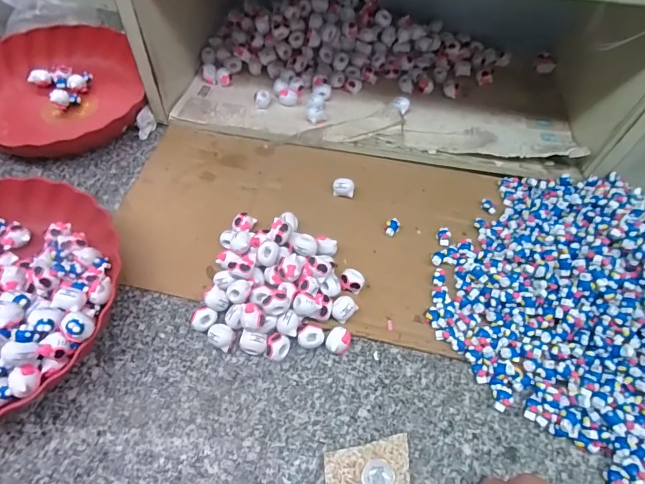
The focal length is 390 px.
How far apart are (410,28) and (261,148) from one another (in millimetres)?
300

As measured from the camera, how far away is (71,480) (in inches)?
12.83

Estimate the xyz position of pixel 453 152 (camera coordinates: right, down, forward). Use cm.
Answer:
(16.8, -11.5, 50.8)

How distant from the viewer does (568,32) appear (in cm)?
62.0

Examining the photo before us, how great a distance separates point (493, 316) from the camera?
1.325 feet

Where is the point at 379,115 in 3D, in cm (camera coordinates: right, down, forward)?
(8.0, -17.8, 55.4)

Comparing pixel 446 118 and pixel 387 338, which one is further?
pixel 446 118

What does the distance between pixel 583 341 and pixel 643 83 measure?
282mm

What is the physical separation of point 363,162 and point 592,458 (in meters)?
0.387

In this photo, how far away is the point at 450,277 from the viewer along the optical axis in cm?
43.1

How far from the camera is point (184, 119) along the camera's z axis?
1.761ft

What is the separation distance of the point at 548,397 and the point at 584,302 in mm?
113

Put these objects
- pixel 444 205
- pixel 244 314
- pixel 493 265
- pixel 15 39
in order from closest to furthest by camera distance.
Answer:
pixel 244 314 < pixel 493 265 < pixel 444 205 < pixel 15 39

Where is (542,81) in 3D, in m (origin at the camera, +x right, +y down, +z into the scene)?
(0.353, -0.258, 0.633)

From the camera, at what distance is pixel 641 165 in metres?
0.473

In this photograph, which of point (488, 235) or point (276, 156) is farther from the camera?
point (276, 156)

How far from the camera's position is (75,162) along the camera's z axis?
504mm

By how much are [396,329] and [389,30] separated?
1.496ft

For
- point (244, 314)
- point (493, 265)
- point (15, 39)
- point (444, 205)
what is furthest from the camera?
point (15, 39)

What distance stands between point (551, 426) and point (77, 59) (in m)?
0.763

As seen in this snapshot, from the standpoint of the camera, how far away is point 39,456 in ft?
1.096

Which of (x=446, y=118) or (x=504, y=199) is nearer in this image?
(x=504, y=199)

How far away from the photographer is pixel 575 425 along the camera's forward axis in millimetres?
356
